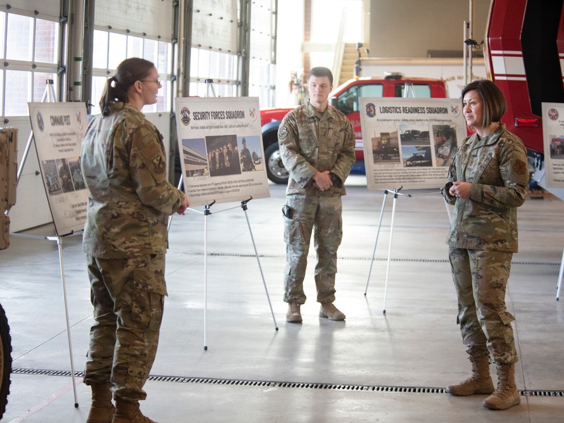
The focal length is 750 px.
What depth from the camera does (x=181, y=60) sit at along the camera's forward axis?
1381 cm

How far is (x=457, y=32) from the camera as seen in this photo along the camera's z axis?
22.2 metres

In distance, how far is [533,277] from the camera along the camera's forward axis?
24.0 ft

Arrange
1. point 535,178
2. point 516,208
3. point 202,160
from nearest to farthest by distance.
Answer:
point 516,208
point 202,160
point 535,178

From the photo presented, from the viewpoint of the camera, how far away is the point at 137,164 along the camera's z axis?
10.7 feet

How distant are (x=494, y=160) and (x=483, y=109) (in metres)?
0.27

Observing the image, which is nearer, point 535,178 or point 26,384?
point 26,384

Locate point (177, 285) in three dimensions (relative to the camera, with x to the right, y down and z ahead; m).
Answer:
(-0.95, 0.67, 6.80)

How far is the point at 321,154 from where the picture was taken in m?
5.50

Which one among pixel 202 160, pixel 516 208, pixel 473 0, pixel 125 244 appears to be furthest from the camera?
pixel 473 0

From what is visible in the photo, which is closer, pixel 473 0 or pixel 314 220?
pixel 314 220

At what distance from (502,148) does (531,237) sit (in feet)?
20.1

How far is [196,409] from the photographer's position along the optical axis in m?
3.94

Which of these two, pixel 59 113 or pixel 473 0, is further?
pixel 473 0

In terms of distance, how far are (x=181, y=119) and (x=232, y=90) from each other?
1269 cm

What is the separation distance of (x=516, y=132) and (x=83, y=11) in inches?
233

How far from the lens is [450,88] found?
17.4 m

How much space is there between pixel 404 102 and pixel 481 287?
2871 millimetres

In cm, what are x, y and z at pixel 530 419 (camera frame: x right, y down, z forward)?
(128, 107, 382)

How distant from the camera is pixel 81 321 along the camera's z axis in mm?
5578

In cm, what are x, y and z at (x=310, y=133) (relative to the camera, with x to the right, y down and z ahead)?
(21, -58, 551)

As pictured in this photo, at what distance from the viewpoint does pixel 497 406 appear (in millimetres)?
3905

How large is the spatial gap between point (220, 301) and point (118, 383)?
2890mm
